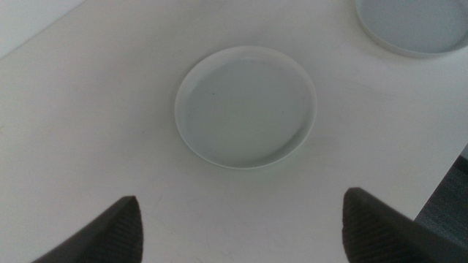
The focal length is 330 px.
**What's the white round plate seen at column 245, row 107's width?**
The breadth of the white round plate seen at column 245, row 107 is about 188 millimetres.

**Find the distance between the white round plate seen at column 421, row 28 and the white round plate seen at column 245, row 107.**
The distance from the white round plate seen at column 421, row 28 to the white round plate seen at column 245, row 107 is 293 millimetres.

